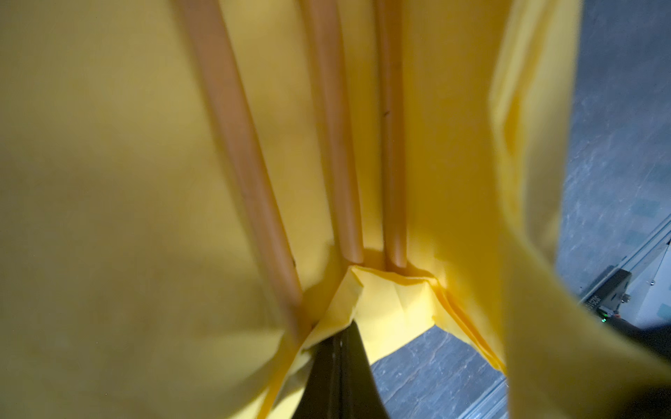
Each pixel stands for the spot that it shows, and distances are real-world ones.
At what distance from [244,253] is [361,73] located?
6.2 cm

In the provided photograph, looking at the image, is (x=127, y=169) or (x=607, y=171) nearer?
(x=127, y=169)

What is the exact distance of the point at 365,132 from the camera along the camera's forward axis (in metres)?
0.078

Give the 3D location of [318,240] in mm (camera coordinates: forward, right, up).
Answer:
(81, -7, -12)

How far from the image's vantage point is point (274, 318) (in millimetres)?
81

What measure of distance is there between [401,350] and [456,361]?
0.213 ft

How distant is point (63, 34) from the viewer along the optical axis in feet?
0.145

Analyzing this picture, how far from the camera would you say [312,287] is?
0.085 meters

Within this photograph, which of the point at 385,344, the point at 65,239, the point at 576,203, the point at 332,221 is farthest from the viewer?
the point at 576,203

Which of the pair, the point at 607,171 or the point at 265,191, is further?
the point at 607,171

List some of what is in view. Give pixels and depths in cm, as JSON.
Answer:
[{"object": "napkin", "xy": [109, 181], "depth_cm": 5.2}]

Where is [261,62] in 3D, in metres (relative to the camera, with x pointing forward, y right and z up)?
(0.059, -0.020, 0.033)

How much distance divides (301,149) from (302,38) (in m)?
0.027

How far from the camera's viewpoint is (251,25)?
56mm

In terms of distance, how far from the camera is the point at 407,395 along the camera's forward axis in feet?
0.470

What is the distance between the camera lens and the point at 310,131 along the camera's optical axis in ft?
0.230

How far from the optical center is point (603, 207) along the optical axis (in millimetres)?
209

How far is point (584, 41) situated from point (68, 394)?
0.797 feet
